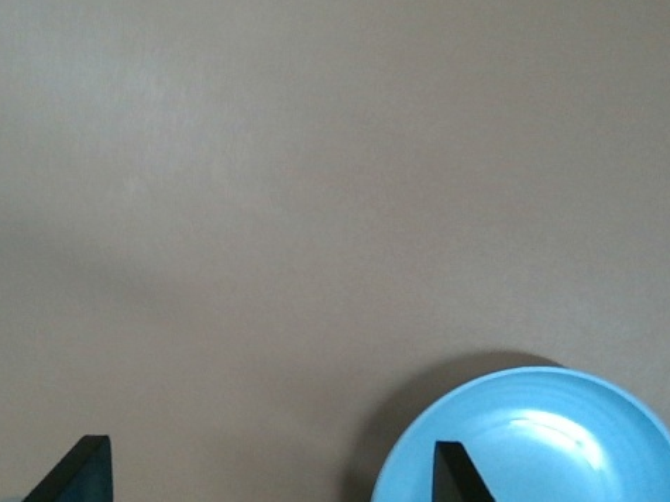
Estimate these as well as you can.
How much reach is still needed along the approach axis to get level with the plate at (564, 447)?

about 6.7 inches

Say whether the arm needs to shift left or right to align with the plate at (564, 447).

right

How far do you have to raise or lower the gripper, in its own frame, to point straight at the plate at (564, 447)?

down by 2.8 inches

